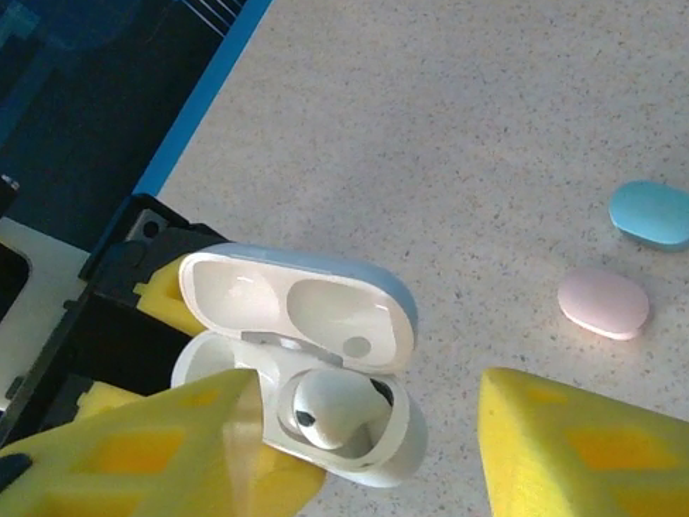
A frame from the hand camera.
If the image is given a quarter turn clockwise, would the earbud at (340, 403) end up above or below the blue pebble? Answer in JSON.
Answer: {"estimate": "above"}
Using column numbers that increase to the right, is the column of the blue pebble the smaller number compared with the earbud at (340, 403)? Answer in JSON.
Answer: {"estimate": "no"}
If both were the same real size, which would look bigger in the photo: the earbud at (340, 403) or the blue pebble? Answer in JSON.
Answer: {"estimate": "the earbud"}
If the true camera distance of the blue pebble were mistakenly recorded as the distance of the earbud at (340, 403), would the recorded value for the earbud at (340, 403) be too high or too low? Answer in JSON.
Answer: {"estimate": "too high"}
